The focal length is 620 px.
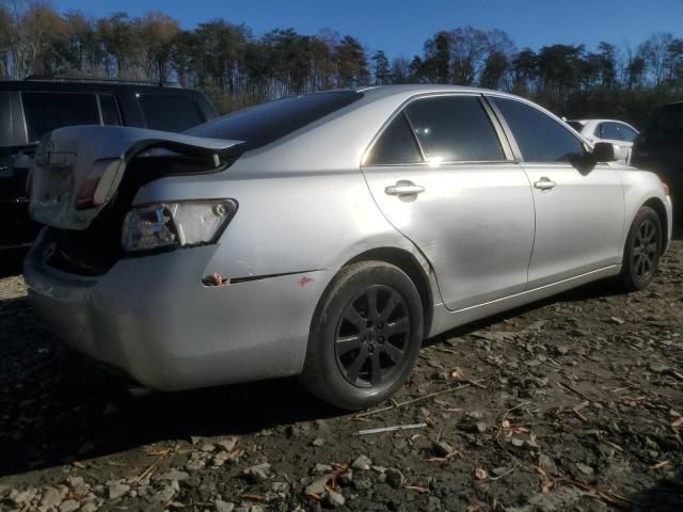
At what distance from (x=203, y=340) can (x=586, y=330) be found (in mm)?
2671

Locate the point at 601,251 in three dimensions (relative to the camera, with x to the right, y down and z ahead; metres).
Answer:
(1.79, -0.03, 4.28)

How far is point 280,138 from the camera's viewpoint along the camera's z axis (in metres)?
2.77

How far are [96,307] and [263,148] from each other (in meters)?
0.93

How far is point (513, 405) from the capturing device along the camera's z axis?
2922 mm

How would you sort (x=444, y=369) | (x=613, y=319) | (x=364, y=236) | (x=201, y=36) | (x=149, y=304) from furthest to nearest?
(x=201, y=36)
(x=613, y=319)
(x=444, y=369)
(x=364, y=236)
(x=149, y=304)

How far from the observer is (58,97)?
217 inches

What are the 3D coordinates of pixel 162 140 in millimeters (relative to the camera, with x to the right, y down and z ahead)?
(-685, -444, 2377)

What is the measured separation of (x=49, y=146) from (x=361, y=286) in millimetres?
1510

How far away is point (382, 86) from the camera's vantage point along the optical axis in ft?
11.1

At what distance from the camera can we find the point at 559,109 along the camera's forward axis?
42.2 meters

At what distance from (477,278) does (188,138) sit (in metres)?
1.66

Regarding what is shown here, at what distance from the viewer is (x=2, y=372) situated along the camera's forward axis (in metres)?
3.40

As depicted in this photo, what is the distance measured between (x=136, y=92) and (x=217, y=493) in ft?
15.2

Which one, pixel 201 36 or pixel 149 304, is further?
pixel 201 36

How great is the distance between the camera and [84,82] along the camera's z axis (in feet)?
18.7

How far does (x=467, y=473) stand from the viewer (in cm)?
237

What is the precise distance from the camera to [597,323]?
13.5 feet

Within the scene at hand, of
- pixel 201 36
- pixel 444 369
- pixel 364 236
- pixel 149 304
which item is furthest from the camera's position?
pixel 201 36

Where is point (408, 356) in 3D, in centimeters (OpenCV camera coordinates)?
(32, 48, 298)

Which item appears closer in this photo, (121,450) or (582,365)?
(121,450)

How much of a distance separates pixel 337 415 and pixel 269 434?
1.11 ft

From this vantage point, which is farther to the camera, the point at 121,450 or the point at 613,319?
the point at 613,319
